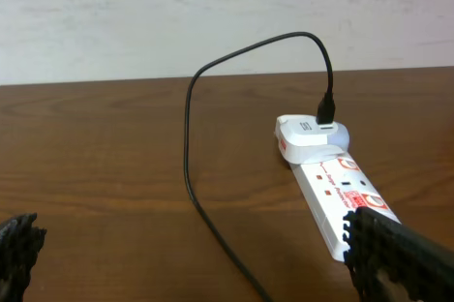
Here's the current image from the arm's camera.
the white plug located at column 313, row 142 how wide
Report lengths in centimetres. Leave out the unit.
7.1
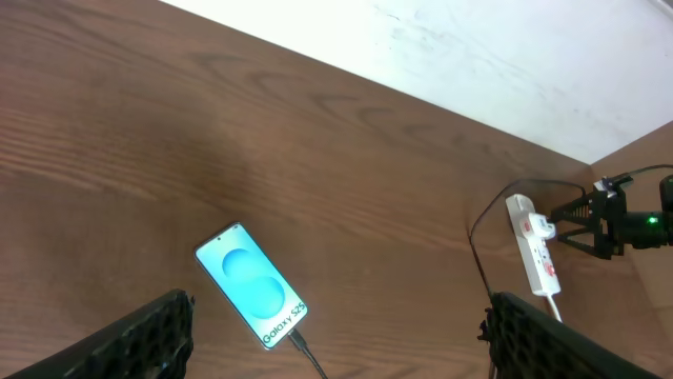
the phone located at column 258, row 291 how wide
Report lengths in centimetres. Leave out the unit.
6.7
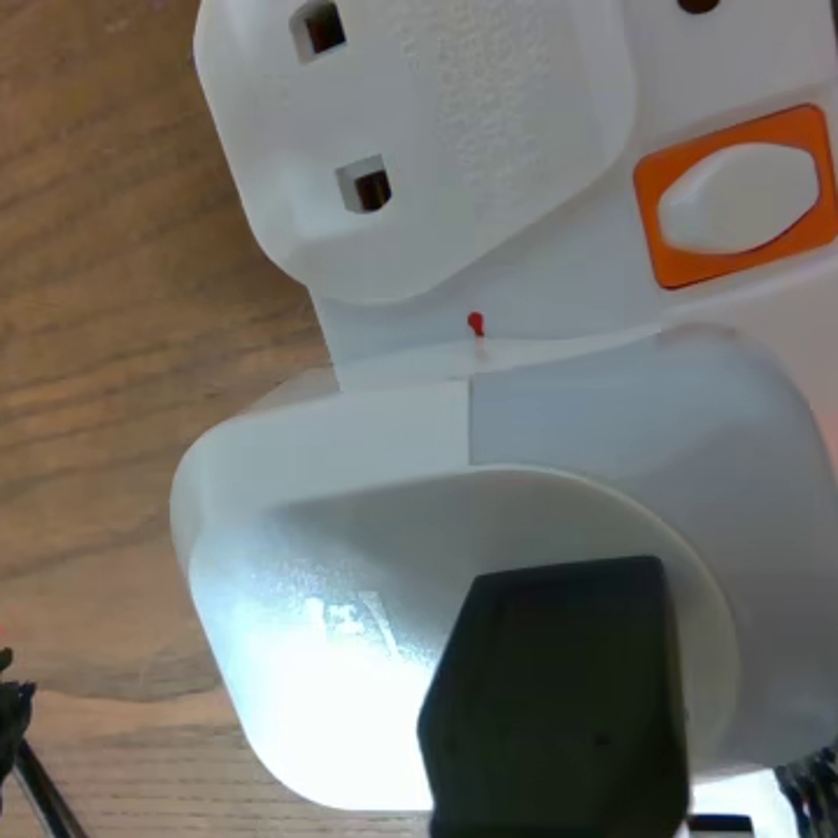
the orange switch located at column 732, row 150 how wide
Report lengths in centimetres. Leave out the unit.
2.1
